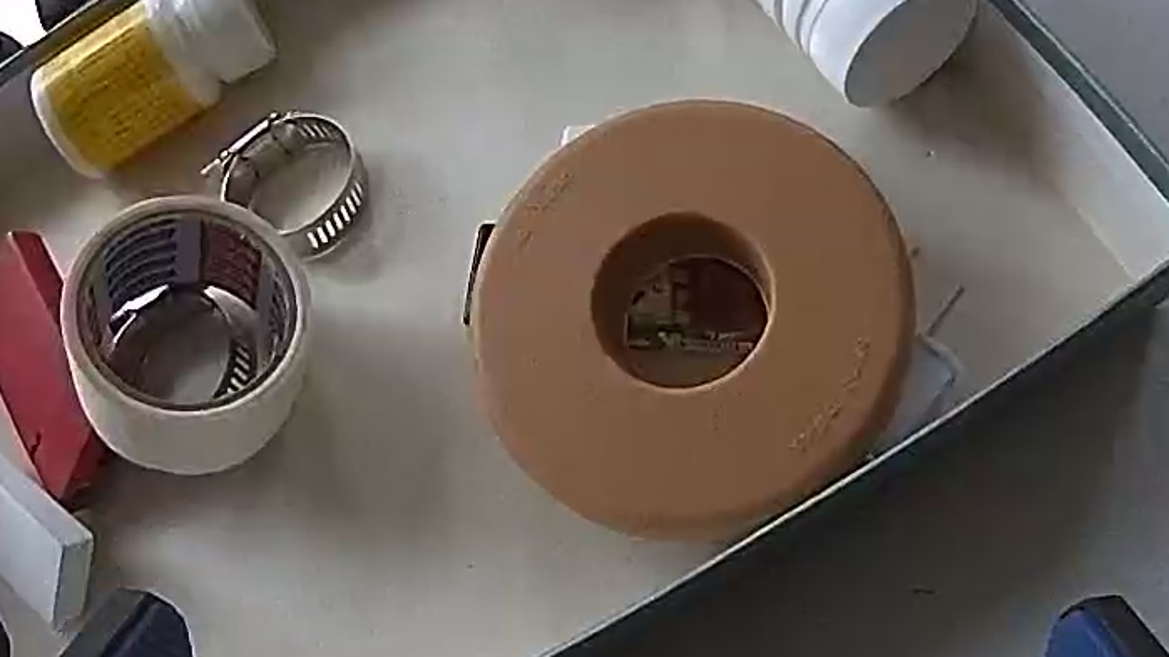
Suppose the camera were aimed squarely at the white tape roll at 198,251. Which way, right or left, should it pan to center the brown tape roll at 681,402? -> right
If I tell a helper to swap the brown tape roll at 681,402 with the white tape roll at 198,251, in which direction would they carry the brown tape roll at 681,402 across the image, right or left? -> left
